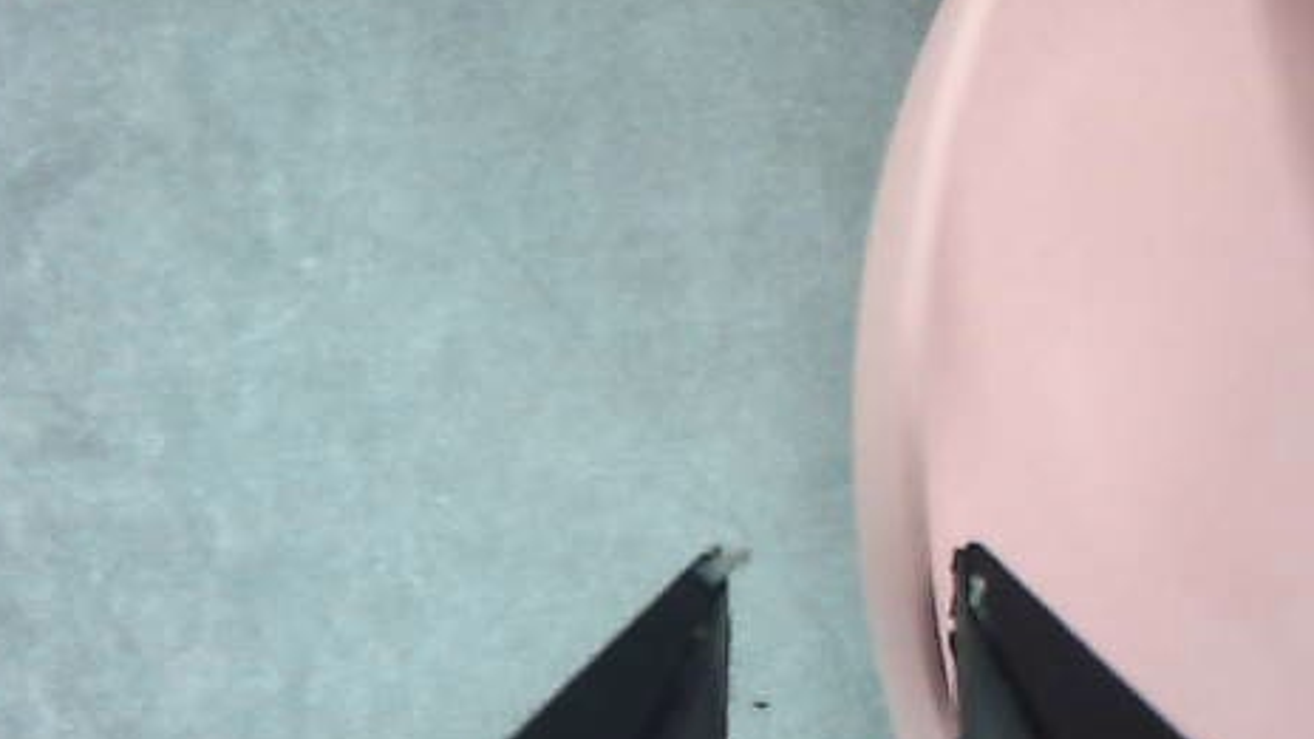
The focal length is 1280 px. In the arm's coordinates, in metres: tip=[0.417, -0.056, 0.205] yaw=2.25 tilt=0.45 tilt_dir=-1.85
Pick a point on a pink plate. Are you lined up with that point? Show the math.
Pink plate: pixel (1258, 315)
Where the gripper would land: (863, 582)
Gap right in the image ≈ 0.040 m
Gap up in the image ≈ 0.024 m
Image right, in the arm's axes = (cos(yaw), sin(yaw)) = (cos(2.25), sin(2.25)) = (-0.628, 0.778)
Image up, in the arm's axes = (-sin(yaw), cos(yaw)) = (-0.778, -0.628)
Move = gap right · image right + gap up · image up = 0.040 · (-0.628, 0.778) + 0.024 · (-0.778, -0.628) = (-0.044, 0.016) m
New position = tip + move = (0.417, -0.056) + (-0.044, 0.016) = (0.373, -0.040) m
Distance to move = √((-0.044)² + 0.016²) = 0.047 m
Lined up (within 0.02 m)? 0.047 ≥ 0.02, so no
